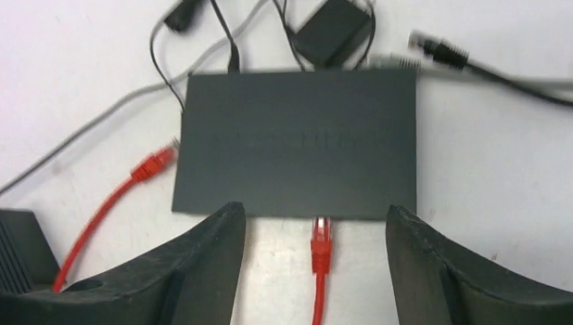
The red plug at x=320, y=245 has a depth from the camera of 9.9 inches.
Along the camera's viewing axis, the switch at x=299, y=146 is 10.3 inches out.
The straight-line distance between the small black adapter at x=333, y=26 and the switch at x=299, y=146 is 3.5 inches.
The segment joining the spot at pixel x=436, y=22 and the spot at pixel x=113, y=32 has a length of 10.3 inches.
